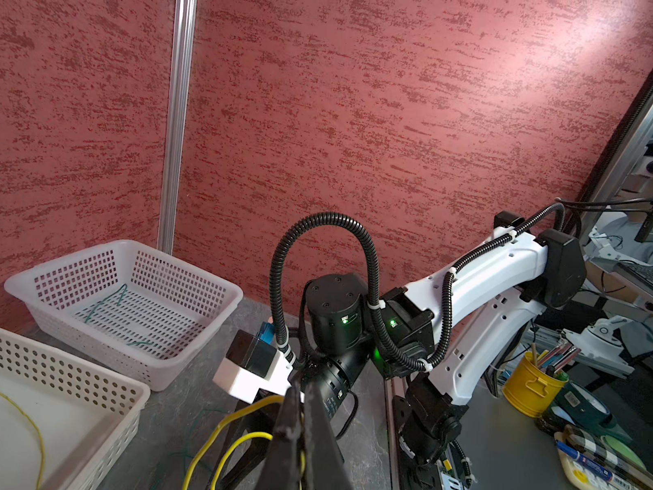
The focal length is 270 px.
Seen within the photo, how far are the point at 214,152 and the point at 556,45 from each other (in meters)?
0.806

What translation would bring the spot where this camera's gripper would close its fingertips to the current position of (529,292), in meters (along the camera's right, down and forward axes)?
(0.288, 0.011, 0.315)

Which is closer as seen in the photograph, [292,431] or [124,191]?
[292,431]

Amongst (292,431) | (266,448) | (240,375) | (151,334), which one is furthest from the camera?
(151,334)

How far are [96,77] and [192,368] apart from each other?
555 millimetres

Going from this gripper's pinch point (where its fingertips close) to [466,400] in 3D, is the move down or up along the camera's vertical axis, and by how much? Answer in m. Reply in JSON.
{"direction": "down", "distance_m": 0.182}

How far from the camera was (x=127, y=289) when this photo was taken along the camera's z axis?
25.18 inches

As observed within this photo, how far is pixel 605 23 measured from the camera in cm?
58.4

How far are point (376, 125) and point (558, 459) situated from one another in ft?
2.619

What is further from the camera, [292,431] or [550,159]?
[550,159]

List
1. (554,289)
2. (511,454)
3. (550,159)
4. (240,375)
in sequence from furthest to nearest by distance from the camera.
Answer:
(550,159) > (511,454) > (554,289) > (240,375)

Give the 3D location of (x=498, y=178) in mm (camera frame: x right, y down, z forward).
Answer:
(400, -146, 685)

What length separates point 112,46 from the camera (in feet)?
1.628

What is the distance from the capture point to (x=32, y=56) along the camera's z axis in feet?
1.238

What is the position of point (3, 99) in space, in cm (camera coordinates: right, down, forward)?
(-47.3, -19.9, 35.8)

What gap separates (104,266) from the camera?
59.4cm

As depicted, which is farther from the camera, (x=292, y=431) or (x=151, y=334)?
(x=151, y=334)

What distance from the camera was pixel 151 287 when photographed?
64.6 cm

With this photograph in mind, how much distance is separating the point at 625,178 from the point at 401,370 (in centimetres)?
67.2

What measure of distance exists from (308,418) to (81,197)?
68.7 cm

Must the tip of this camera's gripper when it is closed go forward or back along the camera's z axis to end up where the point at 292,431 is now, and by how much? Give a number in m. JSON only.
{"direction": "back", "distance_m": 0.022}

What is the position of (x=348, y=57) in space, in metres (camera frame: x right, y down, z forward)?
(0.048, -0.409, 0.646)

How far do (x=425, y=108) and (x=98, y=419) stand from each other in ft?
2.738

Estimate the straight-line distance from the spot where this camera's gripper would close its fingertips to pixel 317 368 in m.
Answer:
0.219

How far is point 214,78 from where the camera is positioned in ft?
2.276

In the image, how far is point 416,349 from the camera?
0.330 m

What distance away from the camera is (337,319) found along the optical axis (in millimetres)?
278
